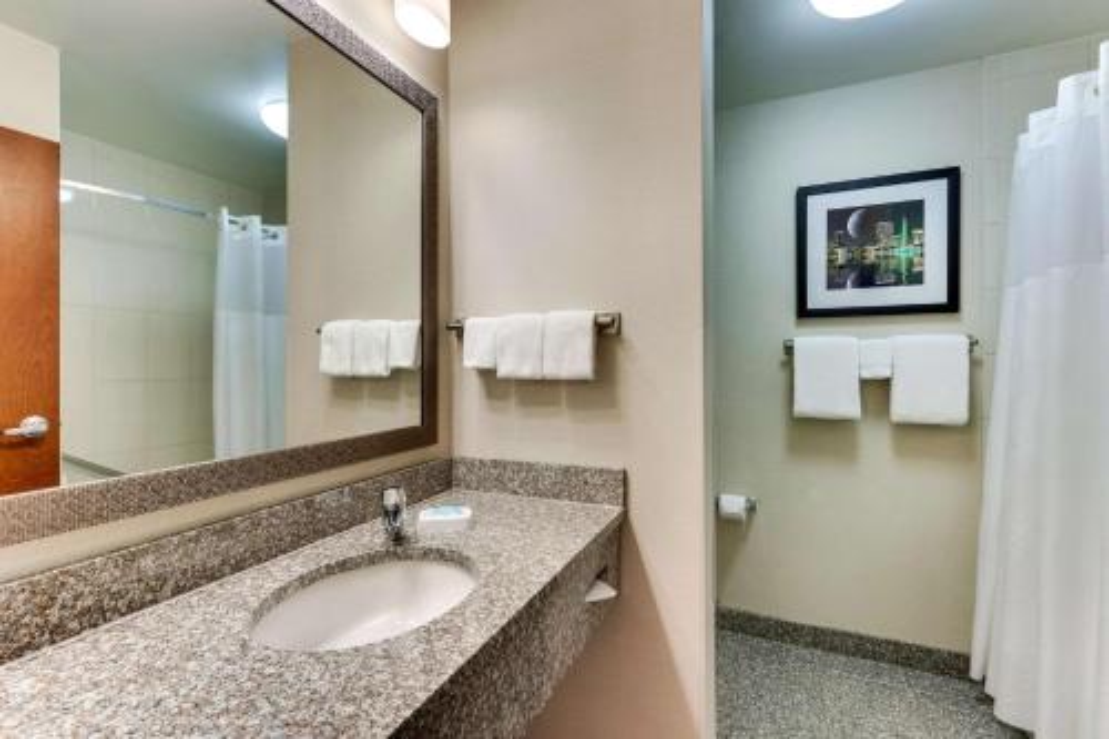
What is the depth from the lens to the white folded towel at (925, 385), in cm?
184.4
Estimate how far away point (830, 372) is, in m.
1.997
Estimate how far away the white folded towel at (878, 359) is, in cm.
194.2
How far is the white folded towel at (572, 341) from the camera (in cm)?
127.7
